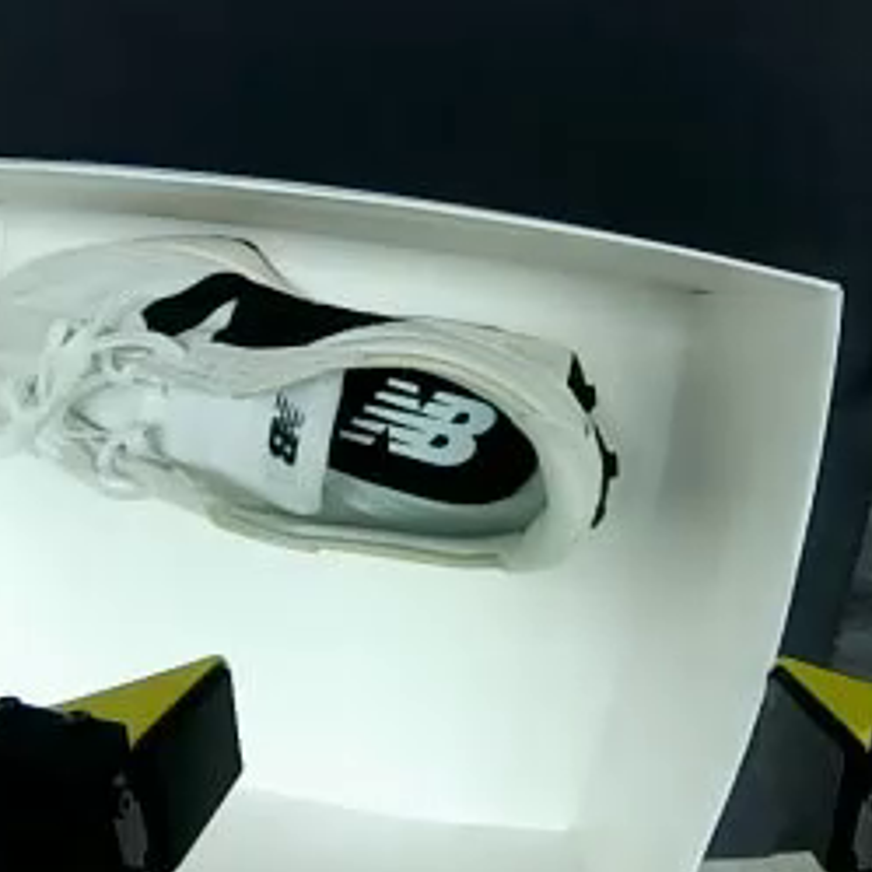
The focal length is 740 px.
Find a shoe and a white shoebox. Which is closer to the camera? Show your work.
Shoe: pixel (173, 372), depth ≈ 24.2 cm
White shoebox: pixel (460, 831), depth ≈ 35.0 cm
Depths: 24.2 < 35.0
Closer to the camera: shoe
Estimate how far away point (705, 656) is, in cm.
24.7
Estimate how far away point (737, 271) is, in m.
0.193
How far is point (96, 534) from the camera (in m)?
0.334
